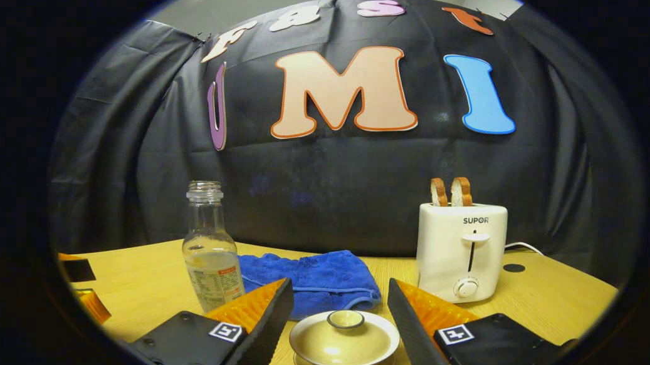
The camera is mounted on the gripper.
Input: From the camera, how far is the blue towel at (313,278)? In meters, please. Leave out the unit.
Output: 0.288
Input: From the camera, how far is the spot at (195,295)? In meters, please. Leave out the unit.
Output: 0.244
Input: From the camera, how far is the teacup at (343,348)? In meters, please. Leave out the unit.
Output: 0.098
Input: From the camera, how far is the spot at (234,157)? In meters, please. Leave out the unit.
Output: 0.593
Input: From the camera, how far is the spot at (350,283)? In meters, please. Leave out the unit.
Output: 0.263
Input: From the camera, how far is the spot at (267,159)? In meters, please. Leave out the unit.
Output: 0.554
